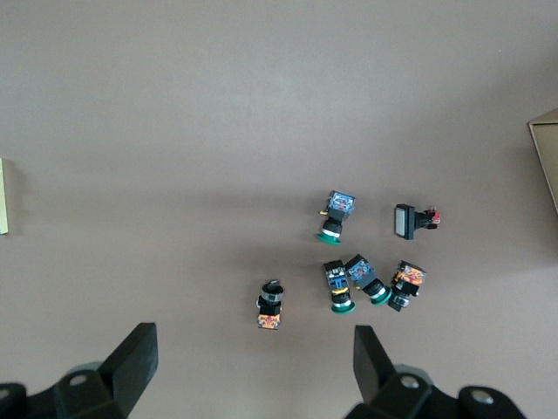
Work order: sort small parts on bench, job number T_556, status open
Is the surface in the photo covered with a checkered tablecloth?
No, it's plain
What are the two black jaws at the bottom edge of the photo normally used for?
Gripping and picking things up
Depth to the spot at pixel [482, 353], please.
The spot at pixel [482, 353] sits about 23.0 in away.
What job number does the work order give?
T_556
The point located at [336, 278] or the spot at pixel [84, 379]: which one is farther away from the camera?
I'd go with the point located at [336, 278].
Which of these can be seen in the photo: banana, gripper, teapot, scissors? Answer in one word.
Gripper
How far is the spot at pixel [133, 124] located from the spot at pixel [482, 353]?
I'd say 27.3 in.
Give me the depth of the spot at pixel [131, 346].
5.0 in, roughly.
